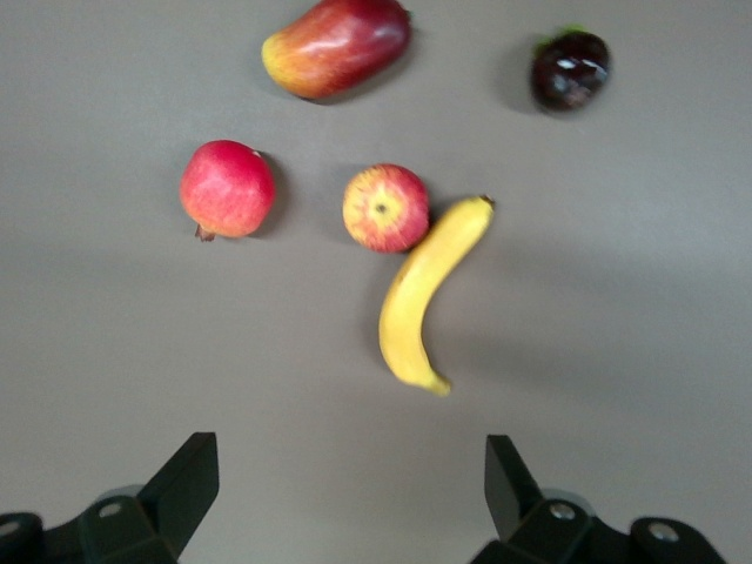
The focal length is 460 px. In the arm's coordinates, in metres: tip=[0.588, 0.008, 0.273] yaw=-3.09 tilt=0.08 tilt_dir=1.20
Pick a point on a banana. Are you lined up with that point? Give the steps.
Banana: at (425, 294)
Spot straight below the gripper: (379, 303)
Error right in the picture ≈ 0.043 m
Error up in the picture ≈ 0.016 m
Picture right, in the arm's axes = (cos(yaw), sin(yaw)) = (cos(-3.09), sin(-3.09)) = (-0.999, -0.052)
Picture up, in the arm's axes = (-sin(yaw), cos(yaw)) = (0.052, -0.999)
Move = error right * picture right + error up * picture up = 0.043 * (-0.999, -0.052) + 0.016 * (0.052, -0.999) = (-0.042, -0.018) m
New position = tip + move = (0.588, 0.008) + (-0.042, -0.018) = (0.546, -0.010) m
Distance to move = sqrt((-0.042)^2 + (-0.018)^2) = 0.046 m
Lined up (within 0.02 m)? 0.046 >= 0.02, so no
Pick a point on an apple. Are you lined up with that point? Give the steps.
Apple: at (385, 209)
Spot straight below the gripper: (379, 303)
Error right in the picture ≈ 0.010 m
Error up in the picture ≈ 0.090 m
Picture right, in the arm's axes = (cos(yaw), sin(yaw)) = (cos(-3.09), sin(-3.09)) = (-0.999, -0.052)
Picture up, in the arm's axes = (-sin(yaw), cos(yaw)) = (0.052, -0.999)
Move = error right * picture right + error up * picture up = 0.010 * (-0.999, -0.052) + 0.090 * (0.052, -0.999) = (-0.005, -0.090) m
New position = tip + move = (0.588, 0.008) + (-0.005, -0.090) = (0.583, -0.082) m
Distance to move = sqrt((-0.005)^2 + (-0.090)^2) = 0.090 m
Lined up (within 0.02 m)? 0.090 >= 0.02, so no
